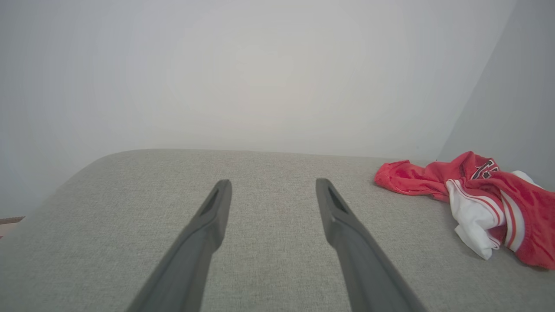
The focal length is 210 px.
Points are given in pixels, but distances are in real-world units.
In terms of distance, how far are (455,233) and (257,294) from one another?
279mm

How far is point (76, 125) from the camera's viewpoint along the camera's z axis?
0.587 metres

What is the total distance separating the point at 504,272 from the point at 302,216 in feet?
0.826

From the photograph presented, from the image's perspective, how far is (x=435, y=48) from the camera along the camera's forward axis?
56.8cm

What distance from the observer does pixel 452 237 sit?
0.909 ft

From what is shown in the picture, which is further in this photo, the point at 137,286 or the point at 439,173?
the point at 439,173

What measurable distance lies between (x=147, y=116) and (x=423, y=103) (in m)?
0.819

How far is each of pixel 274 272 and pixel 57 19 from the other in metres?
0.720

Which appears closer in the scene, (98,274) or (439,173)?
(98,274)

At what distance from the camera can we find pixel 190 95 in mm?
574

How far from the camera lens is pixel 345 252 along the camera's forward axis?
71 mm

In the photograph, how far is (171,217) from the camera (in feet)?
0.894

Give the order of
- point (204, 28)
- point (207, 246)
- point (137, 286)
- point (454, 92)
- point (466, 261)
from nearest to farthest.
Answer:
1. point (207, 246)
2. point (137, 286)
3. point (466, 261)
4. point (204, 28)
5. point (454, 92)

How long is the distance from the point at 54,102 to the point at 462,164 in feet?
3.169

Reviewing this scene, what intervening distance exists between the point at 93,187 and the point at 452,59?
0.899 metres

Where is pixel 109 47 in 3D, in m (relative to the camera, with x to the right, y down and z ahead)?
(-0.409, -0.286, 0.501)

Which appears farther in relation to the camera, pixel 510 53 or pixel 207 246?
pixel 510 53

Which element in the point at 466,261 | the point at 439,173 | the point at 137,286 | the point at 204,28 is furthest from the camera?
the point at 204,28

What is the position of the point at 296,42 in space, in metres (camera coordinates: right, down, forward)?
(0.049, -0.309, 0.533)

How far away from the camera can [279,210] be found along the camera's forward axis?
29.4cm

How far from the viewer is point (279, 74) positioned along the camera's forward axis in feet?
1.860

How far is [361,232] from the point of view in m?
0.072

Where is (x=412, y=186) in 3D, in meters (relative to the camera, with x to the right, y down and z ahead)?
(0.226, 0.035, 0.349)
